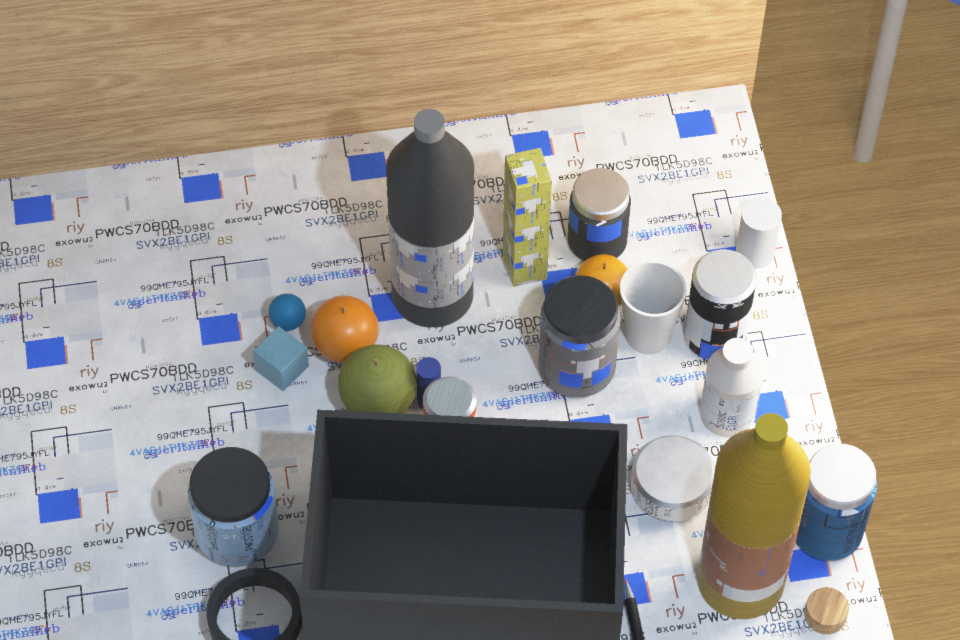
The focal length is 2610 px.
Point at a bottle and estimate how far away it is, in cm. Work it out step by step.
Position in the image: (753, 519)
Endpoints: (708, 507), (799, 523)
Span in pixels = sqrt((799 - 708)^2 + (523 - 507)^2) = 92 px
Physical span ≈ 8.7 cm
Distance from the camera = focal length * physical span / span in pixels = 2610 * 8.7 / 92 = 246.8 cm
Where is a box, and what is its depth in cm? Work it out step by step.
Position in the image: (526, 216)
Endpoints: (504, 217), (549, 217)
Span in pixels = 549 - 504 = 45 px
Physical span ≈ 4.9 cm
Distance from the camera = focal length * physical span / span in pixels = 2610 * 4.9 / 45 = 284.2 cm
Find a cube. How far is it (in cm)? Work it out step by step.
Position in the image: (280, 358)
Endpoints: (263, 341), (298, 376)
Span in pixels = sqrt((298 - 263)^2 + (376 - 341)^2) = 49 px
Physical span ≈ 5.3 cm
Distance from the camera = focal length * physical span / span in pixels = 2610 * 5.3 / 49 = 282.3 cm
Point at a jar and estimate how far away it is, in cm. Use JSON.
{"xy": [837, 502], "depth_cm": 252.9}
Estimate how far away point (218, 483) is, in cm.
255.4
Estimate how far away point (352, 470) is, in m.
2.611
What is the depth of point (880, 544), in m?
3.555
